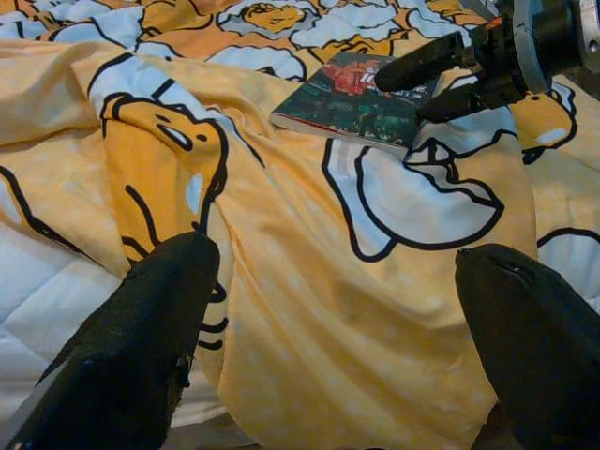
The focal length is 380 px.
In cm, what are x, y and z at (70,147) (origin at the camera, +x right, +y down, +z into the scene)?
(-20.7, -7.0, 33.3)

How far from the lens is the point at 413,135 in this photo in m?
0.367

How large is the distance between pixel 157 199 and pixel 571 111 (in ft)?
1.559

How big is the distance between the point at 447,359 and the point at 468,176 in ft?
0.522

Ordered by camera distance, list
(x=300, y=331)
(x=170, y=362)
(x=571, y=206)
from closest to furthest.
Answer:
(x=170, y=362)
(x=300, y=331)
(x=571, y=206)

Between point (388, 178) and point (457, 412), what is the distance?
0.209 m

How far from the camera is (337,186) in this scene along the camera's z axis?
32.8 cm

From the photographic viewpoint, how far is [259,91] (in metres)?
0.418

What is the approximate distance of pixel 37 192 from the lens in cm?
30.7

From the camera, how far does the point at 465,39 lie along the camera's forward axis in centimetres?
33.2

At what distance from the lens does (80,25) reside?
0.523m

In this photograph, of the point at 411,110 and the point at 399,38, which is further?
the point at 399,38

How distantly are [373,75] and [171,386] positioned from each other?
47.0 centimetres

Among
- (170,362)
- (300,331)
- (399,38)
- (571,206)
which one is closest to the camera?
(170,362)

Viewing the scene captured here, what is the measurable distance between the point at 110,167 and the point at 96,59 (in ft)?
0.379

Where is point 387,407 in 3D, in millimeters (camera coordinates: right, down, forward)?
(68, 148, 312)

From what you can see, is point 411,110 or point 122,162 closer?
point 122,162

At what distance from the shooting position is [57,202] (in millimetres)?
302

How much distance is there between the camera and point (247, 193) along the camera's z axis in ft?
0.998

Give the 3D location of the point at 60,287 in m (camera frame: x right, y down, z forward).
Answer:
(-0.196, 0.048, 0.303)

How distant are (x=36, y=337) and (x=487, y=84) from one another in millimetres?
412

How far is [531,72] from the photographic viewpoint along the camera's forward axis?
269 mm

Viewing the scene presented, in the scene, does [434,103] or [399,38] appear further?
[399,38]
